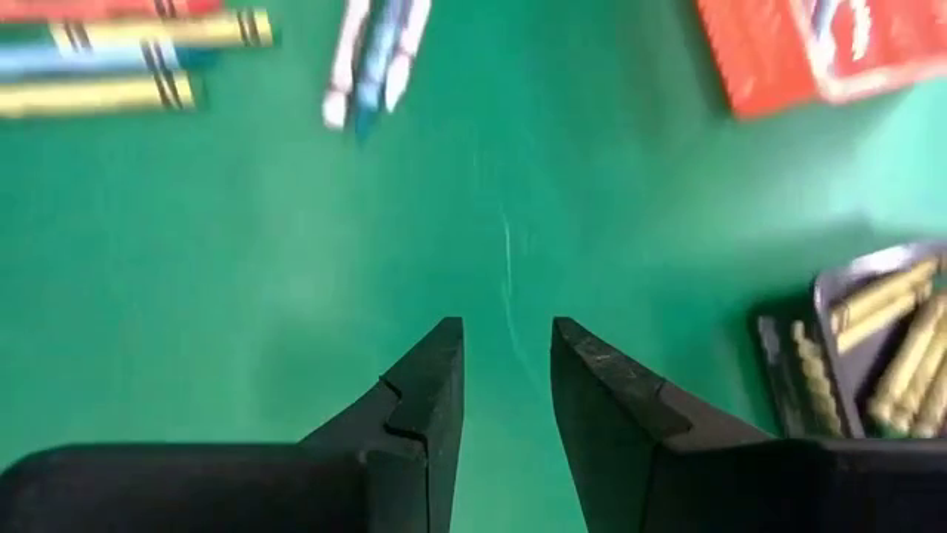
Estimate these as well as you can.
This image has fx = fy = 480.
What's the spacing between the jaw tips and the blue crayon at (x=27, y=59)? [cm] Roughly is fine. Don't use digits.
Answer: Twenty-one centimetres
